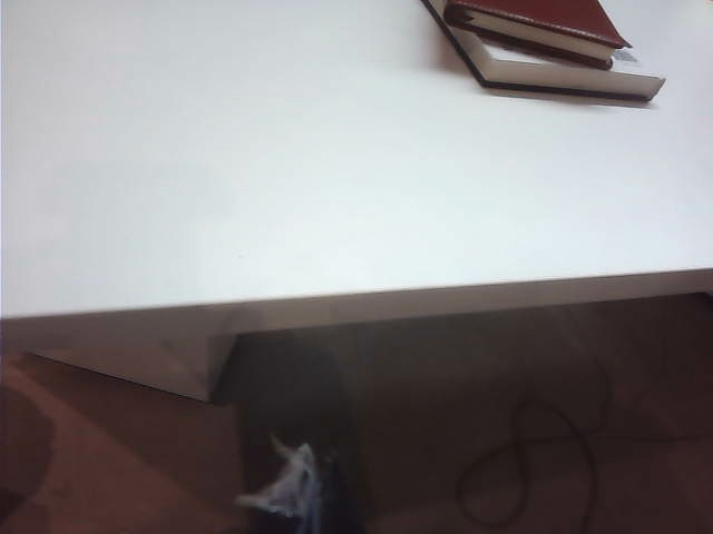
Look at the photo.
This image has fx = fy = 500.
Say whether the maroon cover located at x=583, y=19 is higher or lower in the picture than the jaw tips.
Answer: The maroon cover located at x=583, y=19 is higher in the picture.
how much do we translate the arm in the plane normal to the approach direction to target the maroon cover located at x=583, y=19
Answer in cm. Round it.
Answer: Jog 18 cm to the right and 6 cm up.
